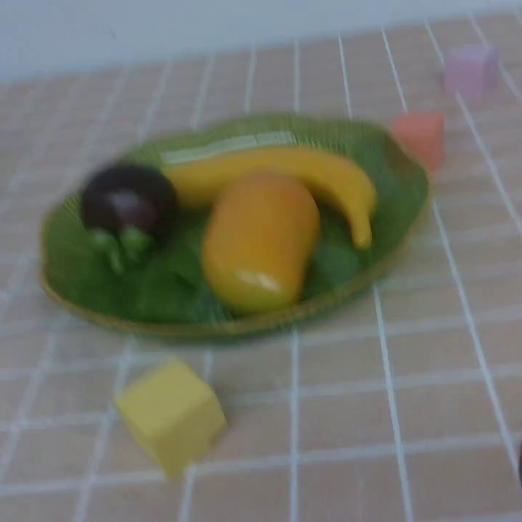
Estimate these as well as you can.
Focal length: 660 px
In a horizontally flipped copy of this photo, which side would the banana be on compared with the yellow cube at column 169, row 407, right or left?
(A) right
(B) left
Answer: (B) left
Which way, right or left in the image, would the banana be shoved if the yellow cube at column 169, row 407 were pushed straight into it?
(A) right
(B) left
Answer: (A) right
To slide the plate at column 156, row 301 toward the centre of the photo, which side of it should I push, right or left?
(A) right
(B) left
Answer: (B) left
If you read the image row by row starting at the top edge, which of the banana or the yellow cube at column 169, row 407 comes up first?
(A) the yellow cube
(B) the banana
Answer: (B) the banana
